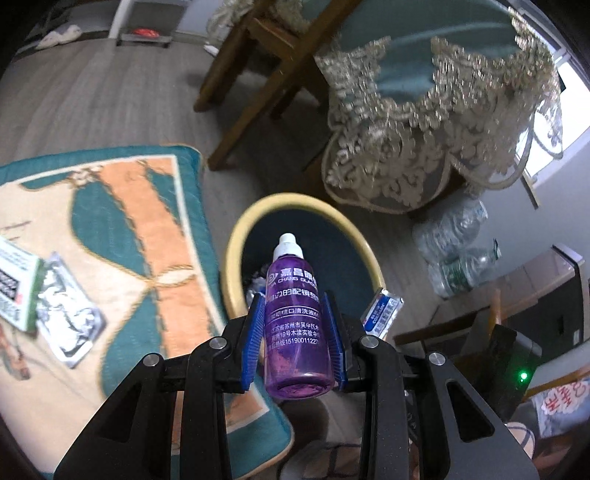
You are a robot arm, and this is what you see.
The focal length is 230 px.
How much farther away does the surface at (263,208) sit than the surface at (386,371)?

21.0 centimetres

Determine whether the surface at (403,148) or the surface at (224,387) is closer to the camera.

The surface at (224,387)

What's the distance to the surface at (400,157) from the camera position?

26.6 centimetres

